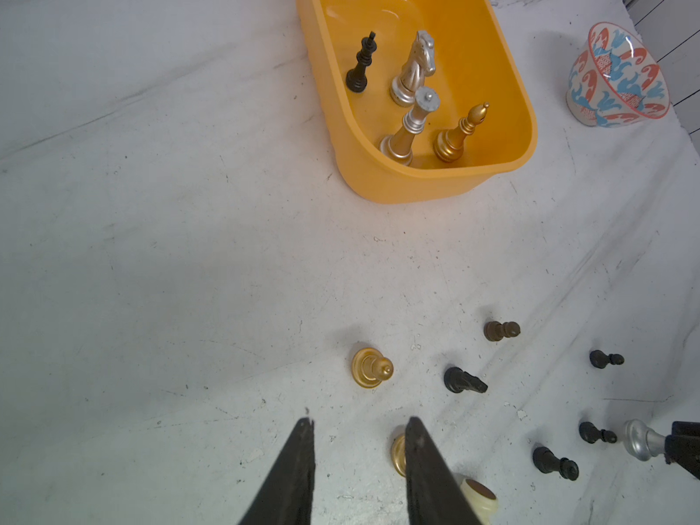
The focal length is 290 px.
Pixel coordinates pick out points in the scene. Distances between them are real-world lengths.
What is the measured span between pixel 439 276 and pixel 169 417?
0.207 metres

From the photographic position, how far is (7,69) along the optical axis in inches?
7.48

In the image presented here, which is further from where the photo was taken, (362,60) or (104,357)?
(362,60)

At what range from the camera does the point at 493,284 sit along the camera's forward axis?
0.854ft

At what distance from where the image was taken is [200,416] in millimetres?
174

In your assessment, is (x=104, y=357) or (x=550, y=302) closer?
(x=104, y=357)

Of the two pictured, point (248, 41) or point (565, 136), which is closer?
point (248, 41)

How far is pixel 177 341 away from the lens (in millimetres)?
180

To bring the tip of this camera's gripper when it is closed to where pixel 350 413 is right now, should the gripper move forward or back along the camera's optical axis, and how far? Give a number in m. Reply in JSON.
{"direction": "forward", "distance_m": 0.104}

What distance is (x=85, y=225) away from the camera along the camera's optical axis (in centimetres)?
18.1

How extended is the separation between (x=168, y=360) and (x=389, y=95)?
0.268m

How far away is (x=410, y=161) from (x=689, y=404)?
1.210 feet

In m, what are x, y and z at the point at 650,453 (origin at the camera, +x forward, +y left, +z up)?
(0.240, -0.249, -0.148)

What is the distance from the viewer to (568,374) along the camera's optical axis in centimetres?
26.0

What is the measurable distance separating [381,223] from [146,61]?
20.7 cm

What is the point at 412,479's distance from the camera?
0.244 ft

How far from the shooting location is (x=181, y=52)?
228 mm

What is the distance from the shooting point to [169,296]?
18.5 cm

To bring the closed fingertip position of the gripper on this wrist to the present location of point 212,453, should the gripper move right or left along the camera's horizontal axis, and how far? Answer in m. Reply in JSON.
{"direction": "left", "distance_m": 0.081}

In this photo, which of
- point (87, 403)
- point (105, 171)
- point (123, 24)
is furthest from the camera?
point (123, 24)

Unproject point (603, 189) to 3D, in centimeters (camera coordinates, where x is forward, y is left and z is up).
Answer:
(34.1, -29.6, 8.0)

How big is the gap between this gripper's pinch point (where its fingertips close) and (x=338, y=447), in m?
0.115

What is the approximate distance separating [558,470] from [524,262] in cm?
15.7

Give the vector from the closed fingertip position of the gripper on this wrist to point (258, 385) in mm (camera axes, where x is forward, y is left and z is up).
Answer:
(92, 58, -22)

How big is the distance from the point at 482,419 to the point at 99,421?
24.8 cm

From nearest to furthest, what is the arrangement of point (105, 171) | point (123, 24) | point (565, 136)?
point (105, 171)
point (123, 24)
point (565, 136)

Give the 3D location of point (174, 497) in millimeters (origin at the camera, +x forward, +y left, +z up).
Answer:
(162, 96, -120)
